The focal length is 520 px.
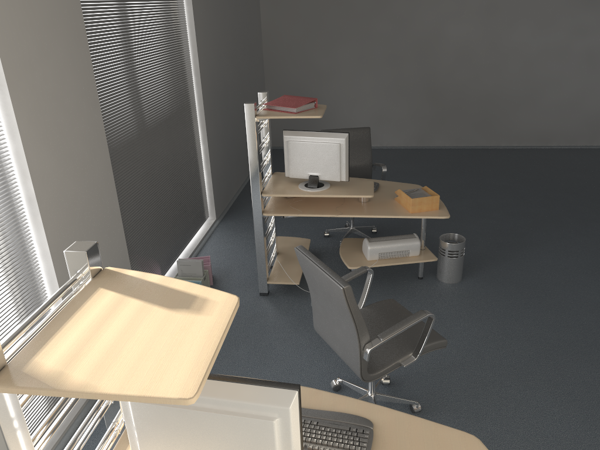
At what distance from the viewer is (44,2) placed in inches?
105

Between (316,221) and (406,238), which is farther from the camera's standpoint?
(316,221)

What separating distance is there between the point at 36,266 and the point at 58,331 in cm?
163

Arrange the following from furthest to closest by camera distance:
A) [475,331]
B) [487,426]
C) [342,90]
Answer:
[342,90], [475,331], [487,426]

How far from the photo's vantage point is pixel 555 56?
7411 mm

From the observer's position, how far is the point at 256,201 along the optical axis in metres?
3.93

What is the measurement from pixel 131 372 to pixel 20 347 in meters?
0.35

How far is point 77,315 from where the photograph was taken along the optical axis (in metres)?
1.38

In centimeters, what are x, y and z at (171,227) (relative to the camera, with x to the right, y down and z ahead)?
(-114, 2, 460)

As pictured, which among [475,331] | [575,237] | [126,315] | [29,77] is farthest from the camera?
[575,237]

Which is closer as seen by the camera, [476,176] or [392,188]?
[392,188]

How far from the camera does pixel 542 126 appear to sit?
308 inches

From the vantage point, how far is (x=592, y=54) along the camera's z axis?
24.1 ft

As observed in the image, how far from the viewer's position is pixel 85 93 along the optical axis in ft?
10.1

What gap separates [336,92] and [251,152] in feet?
15.1

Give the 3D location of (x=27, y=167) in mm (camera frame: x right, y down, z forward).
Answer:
(-1346, -285, 2569)

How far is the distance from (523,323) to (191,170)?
10.6 ft

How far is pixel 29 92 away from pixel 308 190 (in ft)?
6.49

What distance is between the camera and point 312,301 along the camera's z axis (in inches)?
112

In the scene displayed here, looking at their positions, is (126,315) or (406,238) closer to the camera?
(126,315)

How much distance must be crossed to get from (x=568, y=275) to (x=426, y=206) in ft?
5.00

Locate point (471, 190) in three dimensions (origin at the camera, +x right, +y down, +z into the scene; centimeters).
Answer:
(210, -42, 634)

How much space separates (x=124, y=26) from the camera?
145 inches
